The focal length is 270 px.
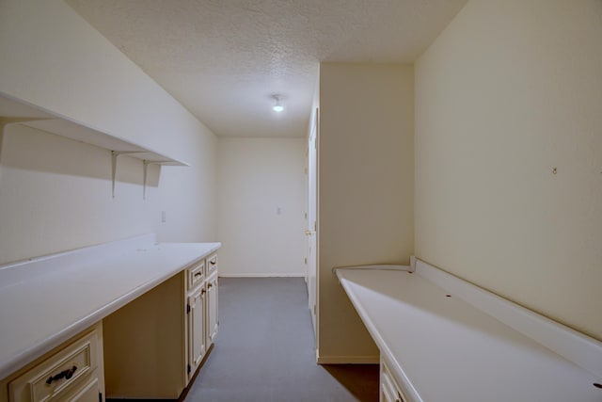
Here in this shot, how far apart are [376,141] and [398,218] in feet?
2.08

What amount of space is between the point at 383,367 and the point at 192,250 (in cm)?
156

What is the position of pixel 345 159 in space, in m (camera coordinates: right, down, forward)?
(0.35, -0.32, 2.10)

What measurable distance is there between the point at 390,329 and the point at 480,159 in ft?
3.13

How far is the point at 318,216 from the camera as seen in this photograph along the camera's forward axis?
83.2 inches

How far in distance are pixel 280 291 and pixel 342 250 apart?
2.01 m

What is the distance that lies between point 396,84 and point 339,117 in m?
0.53

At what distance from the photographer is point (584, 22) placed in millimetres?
873

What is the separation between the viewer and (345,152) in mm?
2096

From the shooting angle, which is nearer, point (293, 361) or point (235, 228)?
point (293, 361)

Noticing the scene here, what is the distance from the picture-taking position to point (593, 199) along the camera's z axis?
0.84 metres

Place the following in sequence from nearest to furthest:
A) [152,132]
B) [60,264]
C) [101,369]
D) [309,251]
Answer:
[101,369], [60,264], [152,132], [309,251]

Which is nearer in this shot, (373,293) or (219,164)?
(373,293)

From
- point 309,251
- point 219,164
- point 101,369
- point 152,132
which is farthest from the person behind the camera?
point 219,164

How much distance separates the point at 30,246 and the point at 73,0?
130 centimetres

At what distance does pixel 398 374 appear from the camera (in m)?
0.80

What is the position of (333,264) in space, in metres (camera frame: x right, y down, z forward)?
(0.25, 0.49, 2.09)

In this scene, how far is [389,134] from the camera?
6.93ft

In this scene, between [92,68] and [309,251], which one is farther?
[309,251]

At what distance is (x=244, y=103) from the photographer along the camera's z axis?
115 inches

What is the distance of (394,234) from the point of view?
2.11 metres

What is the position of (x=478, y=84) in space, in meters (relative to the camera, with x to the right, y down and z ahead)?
(0.91, -0.60, 1.37)

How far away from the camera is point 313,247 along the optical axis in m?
2.59
